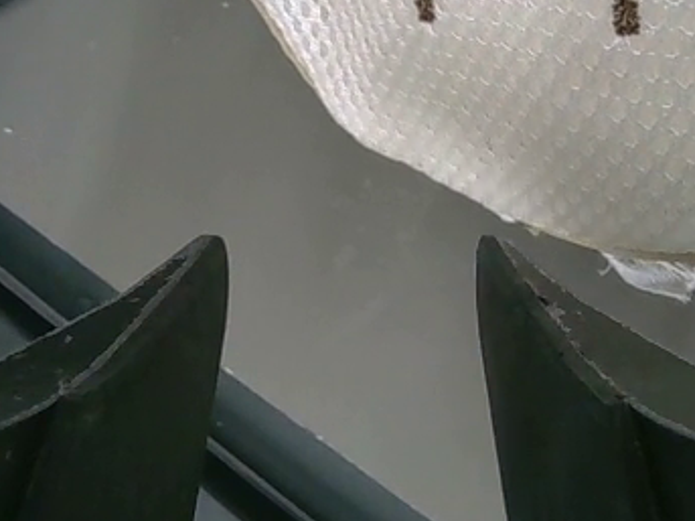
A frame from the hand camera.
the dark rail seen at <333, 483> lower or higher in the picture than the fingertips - Lower.
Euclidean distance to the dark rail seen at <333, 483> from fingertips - 5 in.
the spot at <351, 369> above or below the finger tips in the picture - Below.
